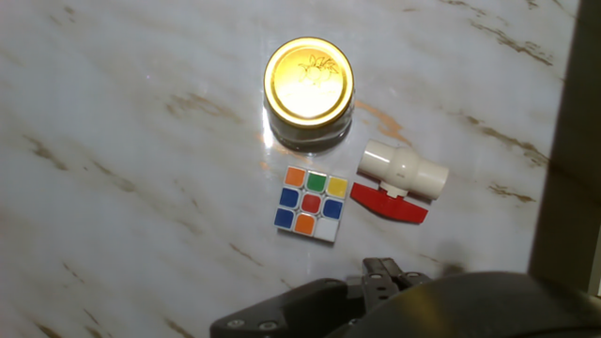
Which is nearer to bumping into the bottom border of the picture: the gold-lidded jar or the colour cube at (314, 191)?
The colour cube.
If a horizontal line sweeps down the photo from its top edge, which would it touch first, the colour cube at (314, 191) or the gold-lidded jar?
The gold-lidded jar.
